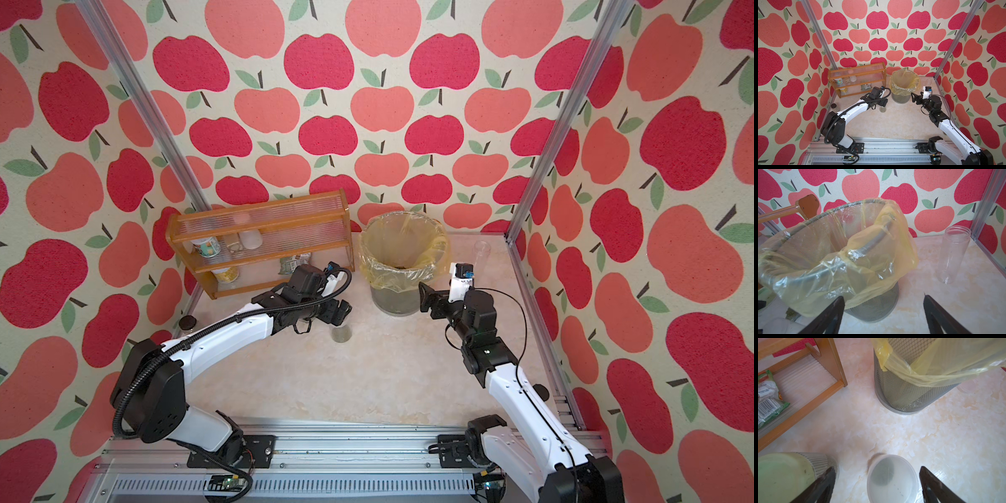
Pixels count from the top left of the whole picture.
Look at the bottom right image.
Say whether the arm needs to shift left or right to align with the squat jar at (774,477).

left

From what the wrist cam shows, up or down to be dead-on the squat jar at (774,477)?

down

